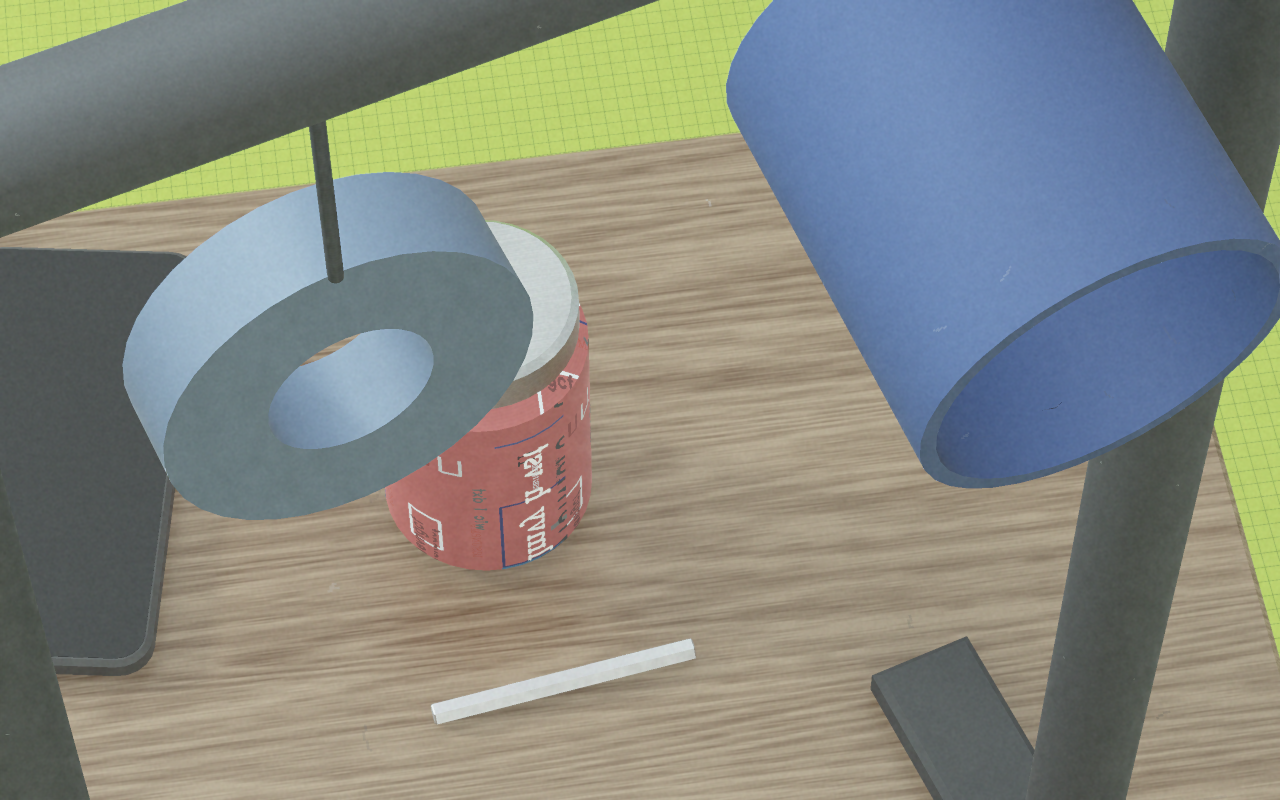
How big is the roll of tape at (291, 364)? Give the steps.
Real size ≈ 7.0 cm
Opposite edges: (153, 446), (498, 244)
Size in the image = √((498 - 153)² + (446 - 244)²) = 400 px
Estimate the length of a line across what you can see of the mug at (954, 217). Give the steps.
Real size ≈ 6.8 cm
Opposite edges: (826, 288), (1188, 91)
Size in the image = √((1188 - 826)² + (288 - 91)²) = 412 px
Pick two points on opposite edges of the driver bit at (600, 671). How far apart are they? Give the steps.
Real size ≈ 7.6 cm
Opposite edges: (432, 714), (694, 648)
Size in the image = √((694 - 432)² + (714 - 648)²) = 270 px
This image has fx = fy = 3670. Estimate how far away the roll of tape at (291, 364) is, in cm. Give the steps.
Depth = focal length · real size / size in the image = 3670 · 7.0 / 400 = 64.2 cm
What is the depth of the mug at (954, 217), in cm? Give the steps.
Depth = focal length · real size / size in the image = 3670 · 6.8 / 412 = 60.6 cm
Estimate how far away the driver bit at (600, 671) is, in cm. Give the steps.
Depth = focal length · real size / size in the image = 3670 · 7.6 / 270 = 103.3 cm
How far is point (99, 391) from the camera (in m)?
1.082
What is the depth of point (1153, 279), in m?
0.644
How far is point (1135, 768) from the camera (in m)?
1.021
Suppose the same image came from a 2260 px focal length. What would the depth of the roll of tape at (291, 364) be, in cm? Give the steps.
Depth = focal length · real size / size in the image = 2260 · 7.0 / 400 = 39.5 cm
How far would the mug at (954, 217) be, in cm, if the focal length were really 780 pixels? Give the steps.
Depth = focal length · real size / size in the image = 780 · 6.8 / 412 = 12.9 cm
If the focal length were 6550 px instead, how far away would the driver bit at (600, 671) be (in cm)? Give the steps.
Depth = focal length · real size / size in the image = 6550 · 7.6 / 270 = 184.4 cm
